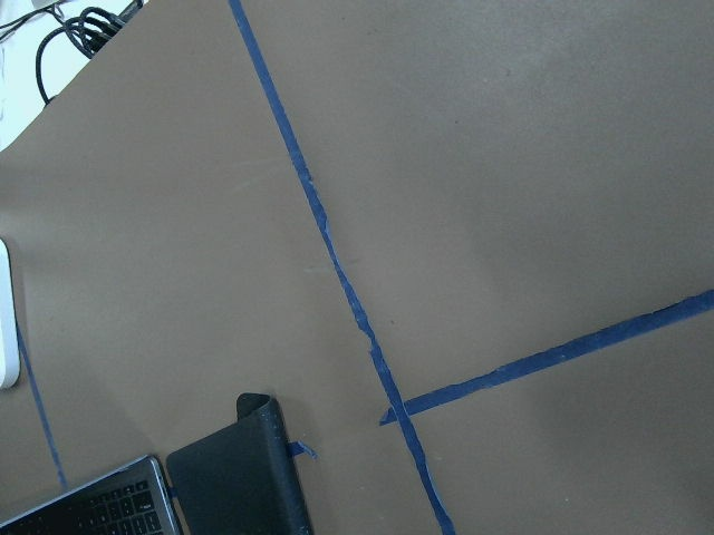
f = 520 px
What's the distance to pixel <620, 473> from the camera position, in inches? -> roughly 11.5 in
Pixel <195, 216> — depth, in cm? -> roughly 43.6 cm
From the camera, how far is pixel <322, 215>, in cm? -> roughly 37.8 cm
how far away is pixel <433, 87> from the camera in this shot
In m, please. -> roughly 0.336 m
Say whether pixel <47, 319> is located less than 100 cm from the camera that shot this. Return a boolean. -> true
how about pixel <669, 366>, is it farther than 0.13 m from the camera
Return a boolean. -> true
